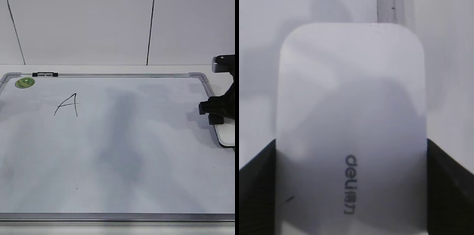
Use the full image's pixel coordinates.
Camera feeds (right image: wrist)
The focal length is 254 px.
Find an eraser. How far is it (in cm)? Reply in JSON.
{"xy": [351, 89], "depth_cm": 10.3}
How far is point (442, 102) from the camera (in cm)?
17.5
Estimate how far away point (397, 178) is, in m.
0.101
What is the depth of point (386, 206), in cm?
10.0
